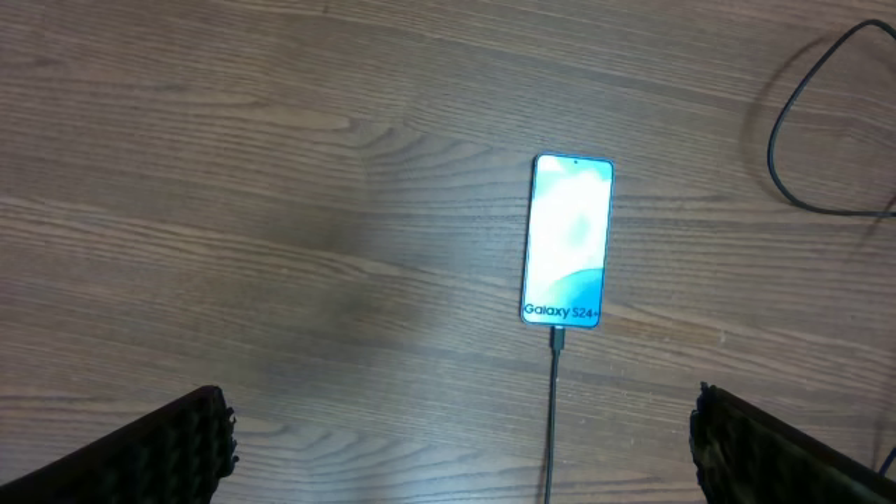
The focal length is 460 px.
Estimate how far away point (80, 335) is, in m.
0.396
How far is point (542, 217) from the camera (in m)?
0.421
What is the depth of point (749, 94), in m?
0.441
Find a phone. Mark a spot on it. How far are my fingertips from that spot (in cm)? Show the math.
Where the fingertips would meet: at (444, 414), depth: about 9.5 cm
Phone: at (570, 203), depth: about 42.1 cm
Ahead = object depth - fingertip depth = 42.1 - 9.5 = 32.6 cm
Right of the fingertips: about 11.3 cm
Down from the fingertips: about -7.9 cm
Straight-line distance = sqrt(ahead^2 + right^2 + down^2) = sqrt(32.6^2 + 11.3^2 + (-7.9)^2) = 35.4 cm
